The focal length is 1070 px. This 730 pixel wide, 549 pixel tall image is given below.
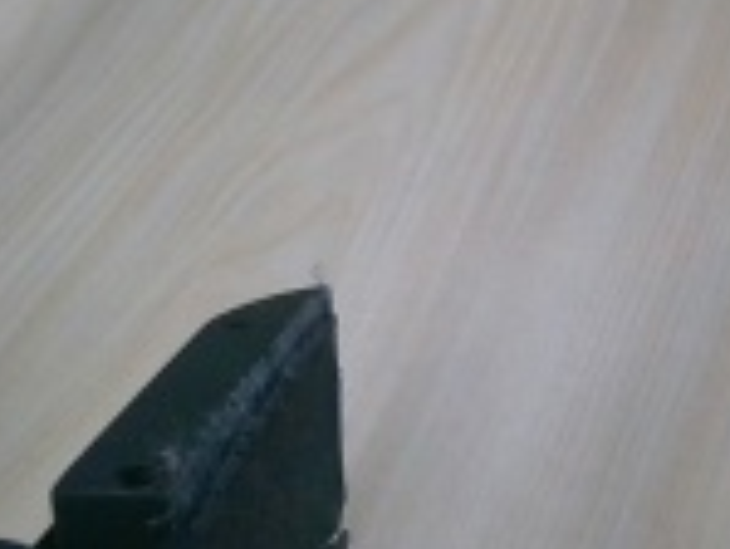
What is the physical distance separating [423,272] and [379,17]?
9.9 centimetres

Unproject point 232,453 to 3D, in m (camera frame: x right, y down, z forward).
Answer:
(-0.009, 0.013, 0.083)

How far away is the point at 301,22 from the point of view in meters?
0.318

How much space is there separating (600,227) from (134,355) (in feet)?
0.351

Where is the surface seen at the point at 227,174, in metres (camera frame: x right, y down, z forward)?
(-0.033, -0.025, 0.282)

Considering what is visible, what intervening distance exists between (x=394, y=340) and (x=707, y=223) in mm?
74

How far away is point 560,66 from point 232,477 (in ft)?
0.707

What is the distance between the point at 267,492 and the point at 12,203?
225 mm

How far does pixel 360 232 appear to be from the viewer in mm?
256

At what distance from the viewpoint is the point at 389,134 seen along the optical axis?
27.6 cm

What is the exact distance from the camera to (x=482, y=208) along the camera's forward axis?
0.251m

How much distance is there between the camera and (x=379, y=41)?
30.2 cm

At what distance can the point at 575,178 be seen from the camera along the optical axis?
249 mm

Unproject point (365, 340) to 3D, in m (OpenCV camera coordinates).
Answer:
(0.001, 0.014, 0.234)

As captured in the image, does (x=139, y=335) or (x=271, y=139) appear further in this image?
(x=271, y=139)

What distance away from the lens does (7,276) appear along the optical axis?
0.278 m

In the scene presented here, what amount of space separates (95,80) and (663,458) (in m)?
0.203

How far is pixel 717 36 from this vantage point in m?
0.269

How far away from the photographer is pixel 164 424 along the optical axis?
3.30 inches
